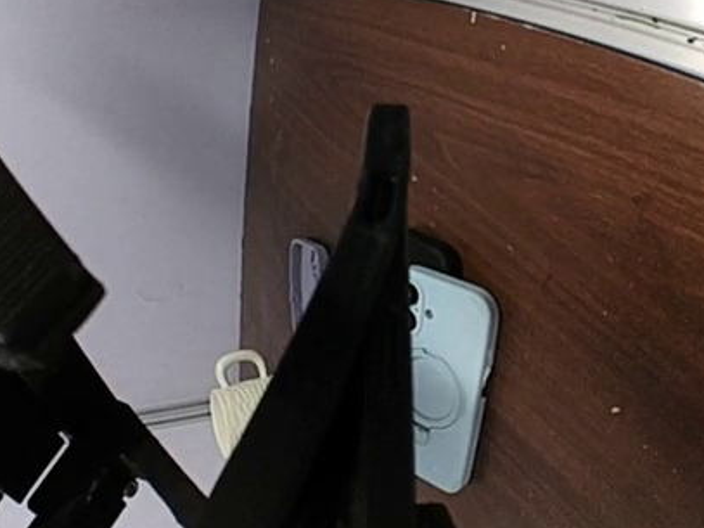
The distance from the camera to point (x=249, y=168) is 73.7 centimeters.
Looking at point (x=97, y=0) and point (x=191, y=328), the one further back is point (x=191, y=328).
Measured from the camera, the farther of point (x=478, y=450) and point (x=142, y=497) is point (x=142, y=497).
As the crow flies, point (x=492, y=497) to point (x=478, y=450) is 3.3 centimeters.
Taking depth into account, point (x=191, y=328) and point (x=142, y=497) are 28.6 centimeters apart.
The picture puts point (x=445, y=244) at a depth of 36.5 centimeters.
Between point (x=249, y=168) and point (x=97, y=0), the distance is 29.1 centimeters.
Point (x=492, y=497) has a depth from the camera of 35.3 centimeters.
